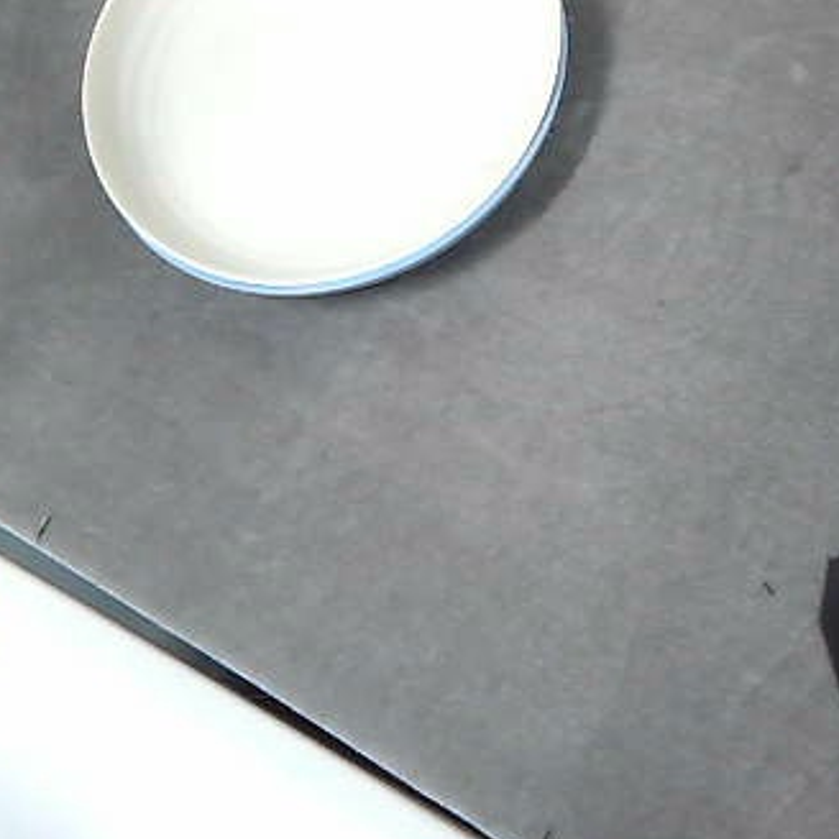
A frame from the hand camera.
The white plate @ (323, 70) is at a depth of 49.1 cm.
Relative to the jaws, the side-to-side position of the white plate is 3.2 cm to the left.
